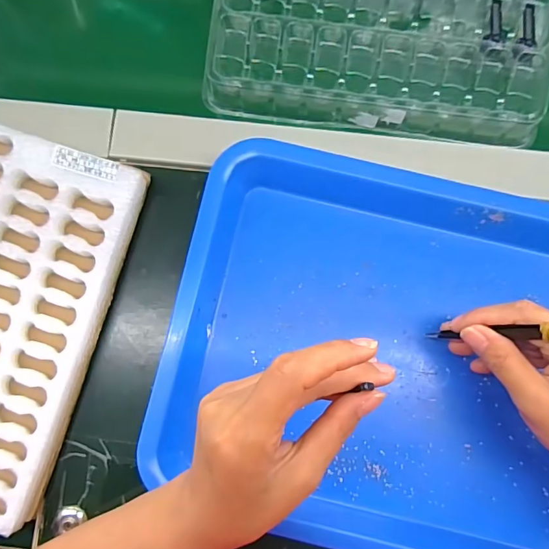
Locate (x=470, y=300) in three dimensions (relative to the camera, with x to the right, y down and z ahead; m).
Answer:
(0.146, 0.021, 0.337)

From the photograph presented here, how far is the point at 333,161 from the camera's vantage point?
0.343 meters

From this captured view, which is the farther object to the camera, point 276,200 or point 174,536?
point 276,200

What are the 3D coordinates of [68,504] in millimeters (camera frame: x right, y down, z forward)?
(-153, 170, 309)

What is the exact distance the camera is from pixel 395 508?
304mm

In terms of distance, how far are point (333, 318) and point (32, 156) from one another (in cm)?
24.9

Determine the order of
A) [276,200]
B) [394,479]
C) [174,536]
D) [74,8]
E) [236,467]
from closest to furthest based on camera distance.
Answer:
[236,467], [174,536], [394,479], [276,200], [74,8]

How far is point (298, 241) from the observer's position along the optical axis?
0.347 m

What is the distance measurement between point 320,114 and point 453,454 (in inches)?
10.80

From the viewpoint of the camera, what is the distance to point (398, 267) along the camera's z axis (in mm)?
344

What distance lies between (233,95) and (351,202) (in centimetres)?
12.1

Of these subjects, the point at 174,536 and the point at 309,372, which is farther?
the point at 174,536

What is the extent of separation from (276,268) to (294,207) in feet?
0.156

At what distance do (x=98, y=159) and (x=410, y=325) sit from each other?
0.257 meters

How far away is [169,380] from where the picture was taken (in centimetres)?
30.1

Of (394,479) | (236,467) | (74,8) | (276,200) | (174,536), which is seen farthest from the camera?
(74,8)

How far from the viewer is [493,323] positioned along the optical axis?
0.277m

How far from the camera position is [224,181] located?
33.3 cm

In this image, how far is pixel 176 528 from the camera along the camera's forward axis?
221 mm

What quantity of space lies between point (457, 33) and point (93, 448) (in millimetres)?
413

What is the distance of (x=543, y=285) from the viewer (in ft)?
1.110

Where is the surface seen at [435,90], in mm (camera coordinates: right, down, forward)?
(121, -135, 369)

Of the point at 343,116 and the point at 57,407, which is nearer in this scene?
the point at 57,407
